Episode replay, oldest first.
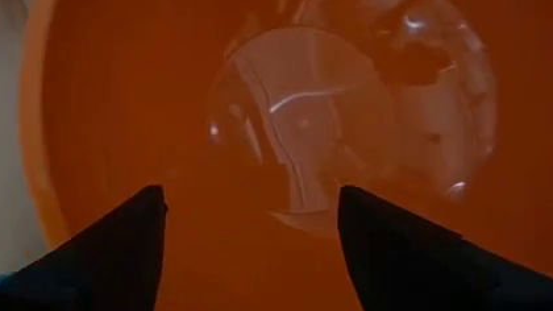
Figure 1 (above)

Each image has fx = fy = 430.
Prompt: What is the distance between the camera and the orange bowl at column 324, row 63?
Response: The camera is 21.0 cm from the orange bowl at column 324, row 63.

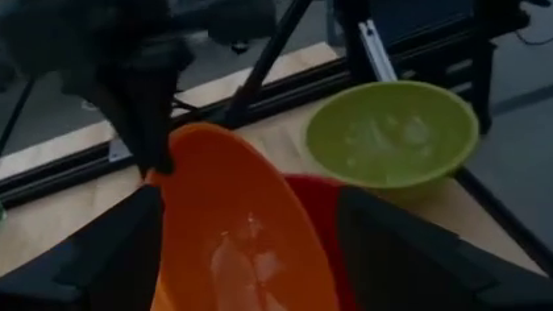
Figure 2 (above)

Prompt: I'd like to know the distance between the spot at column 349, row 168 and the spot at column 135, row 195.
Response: Close to 47.6 cm.

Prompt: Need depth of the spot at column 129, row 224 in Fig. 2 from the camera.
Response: 7.8 cm from the camera.

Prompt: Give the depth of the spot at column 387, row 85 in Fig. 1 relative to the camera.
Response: The spot at column 387, row 85 in Fig. 1 sits about 21.2 cm away.

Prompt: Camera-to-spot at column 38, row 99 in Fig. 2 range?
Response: Approximately 304.5 cm.

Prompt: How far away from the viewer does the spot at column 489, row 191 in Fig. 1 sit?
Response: Maybe 19.1 cm.

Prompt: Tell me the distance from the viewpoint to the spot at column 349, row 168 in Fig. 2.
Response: Approximately 55.4 cm.

